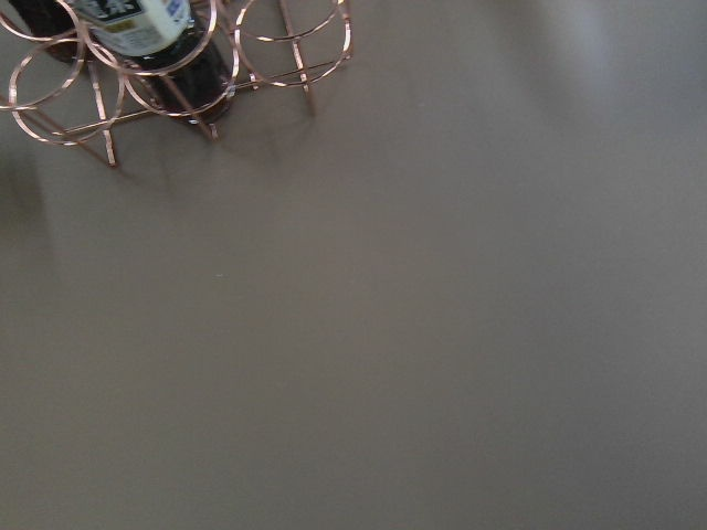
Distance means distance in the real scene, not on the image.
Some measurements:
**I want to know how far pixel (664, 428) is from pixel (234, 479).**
32.9 cm

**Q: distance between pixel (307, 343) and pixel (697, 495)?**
31.7 cm

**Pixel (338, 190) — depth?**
41.9 cm

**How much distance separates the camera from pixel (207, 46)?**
37.7 cm

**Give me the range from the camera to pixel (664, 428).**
39.3 cm

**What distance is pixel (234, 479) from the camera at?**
38.5 cm

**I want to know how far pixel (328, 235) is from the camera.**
41.3 cm

